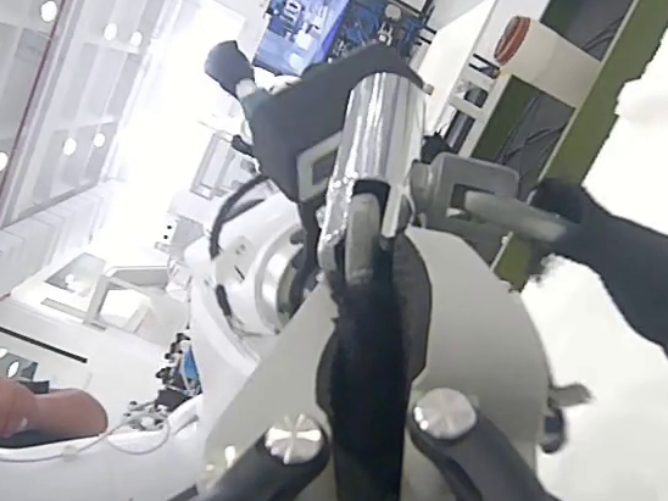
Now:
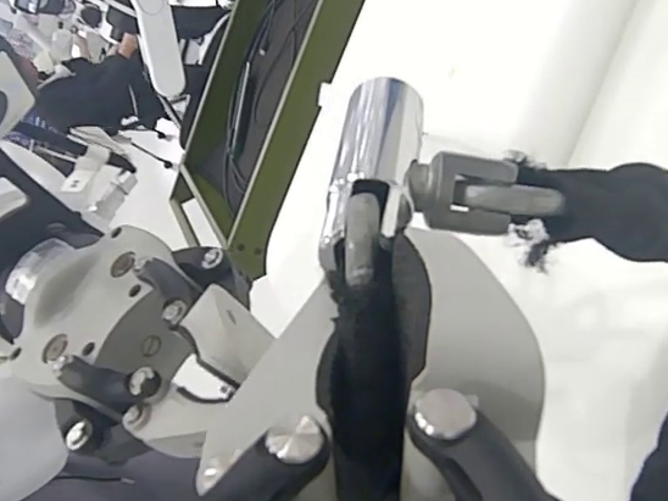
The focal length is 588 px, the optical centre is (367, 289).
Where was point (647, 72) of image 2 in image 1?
out of view
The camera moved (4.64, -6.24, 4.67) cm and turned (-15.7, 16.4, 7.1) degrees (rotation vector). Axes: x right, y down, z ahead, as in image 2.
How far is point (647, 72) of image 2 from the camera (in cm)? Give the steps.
In image 1: out of view, so can't triangulate
Depth ≈ 31.3 cm
